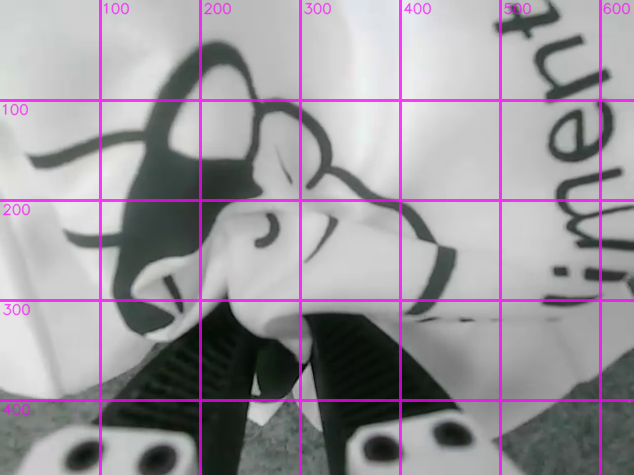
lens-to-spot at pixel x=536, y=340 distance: 126 millimeters
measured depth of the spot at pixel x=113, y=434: 74 millimeters
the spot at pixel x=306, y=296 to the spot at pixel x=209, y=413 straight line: 35 millimeters
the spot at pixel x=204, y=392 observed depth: 88 millimeters
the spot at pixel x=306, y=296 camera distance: 108 millimeters
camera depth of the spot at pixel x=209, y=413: 83 millimeters
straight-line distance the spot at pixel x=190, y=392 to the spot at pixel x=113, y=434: 16 millimeters
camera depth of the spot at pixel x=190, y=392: 87 millimeters
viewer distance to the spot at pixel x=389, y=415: 83 millimeters
